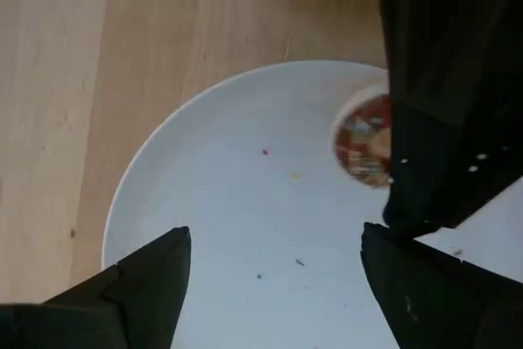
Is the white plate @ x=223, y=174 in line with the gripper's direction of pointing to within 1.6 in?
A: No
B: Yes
B
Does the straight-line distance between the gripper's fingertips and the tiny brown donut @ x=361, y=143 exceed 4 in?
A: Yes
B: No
B
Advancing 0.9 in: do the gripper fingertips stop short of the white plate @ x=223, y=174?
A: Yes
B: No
A
